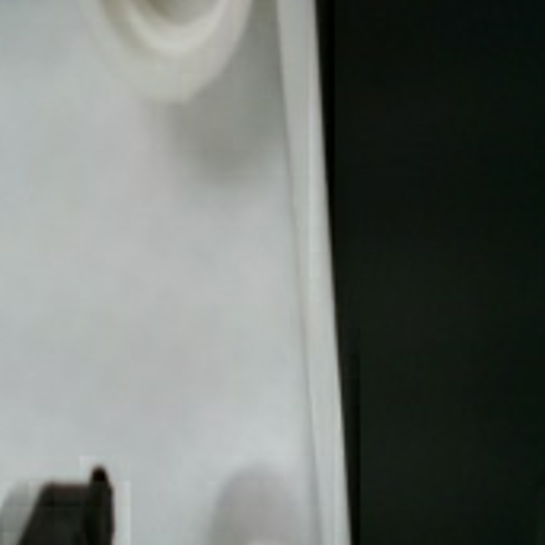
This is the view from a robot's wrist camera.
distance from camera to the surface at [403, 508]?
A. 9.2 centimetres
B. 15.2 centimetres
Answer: B
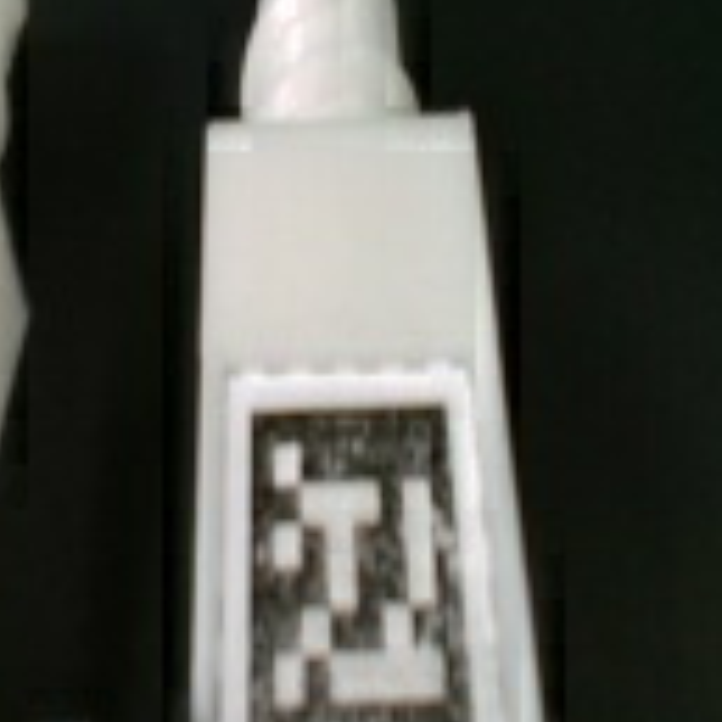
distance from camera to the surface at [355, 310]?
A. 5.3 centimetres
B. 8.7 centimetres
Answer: B
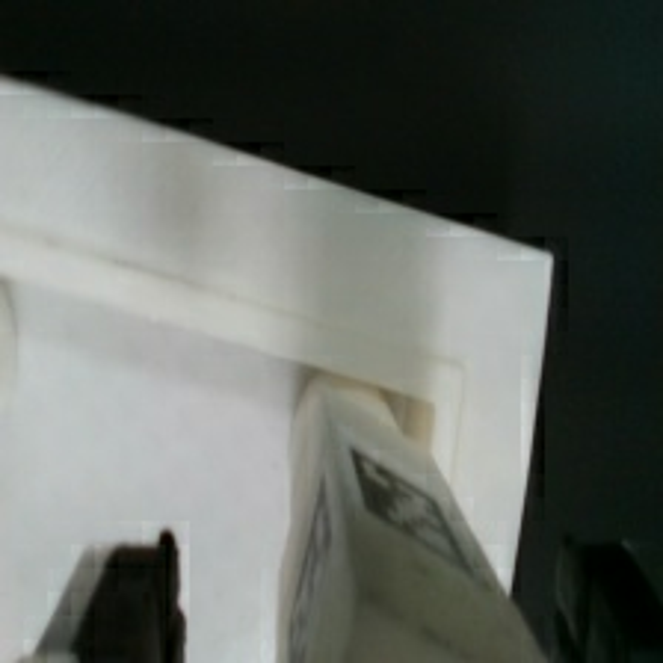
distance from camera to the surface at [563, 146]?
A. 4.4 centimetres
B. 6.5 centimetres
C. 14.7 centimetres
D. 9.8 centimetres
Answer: C
